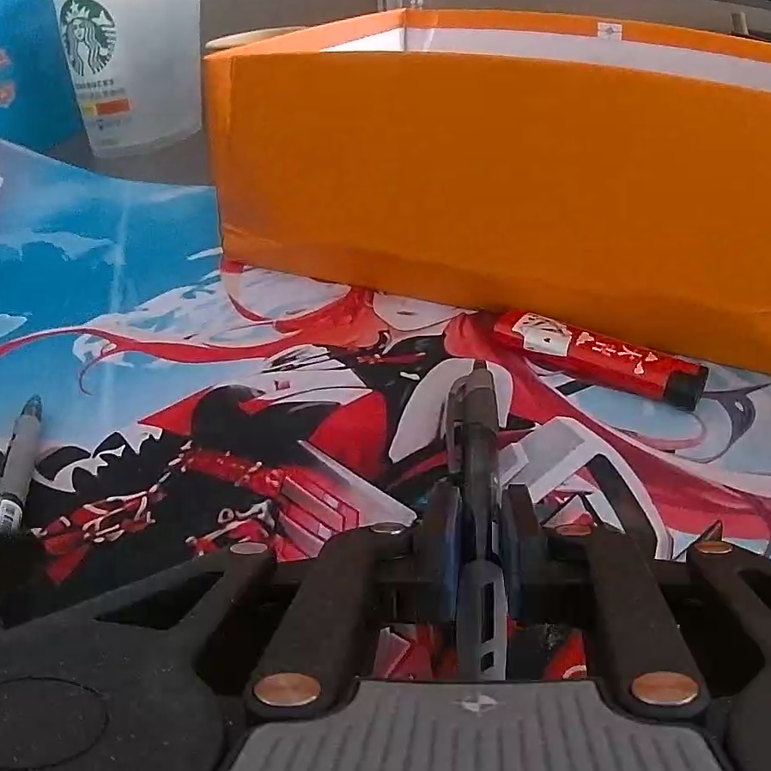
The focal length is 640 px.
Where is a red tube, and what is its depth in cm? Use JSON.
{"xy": [597, 355], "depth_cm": 21.6}
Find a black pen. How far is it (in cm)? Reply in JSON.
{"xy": [475, 432], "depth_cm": 13.8}
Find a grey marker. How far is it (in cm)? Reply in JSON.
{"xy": [18, 468], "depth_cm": 16.8}
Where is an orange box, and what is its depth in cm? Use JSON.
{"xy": [559, 166], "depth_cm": 20.7}
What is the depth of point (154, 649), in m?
0.058
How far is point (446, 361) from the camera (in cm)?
22.9
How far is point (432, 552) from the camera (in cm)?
9.5
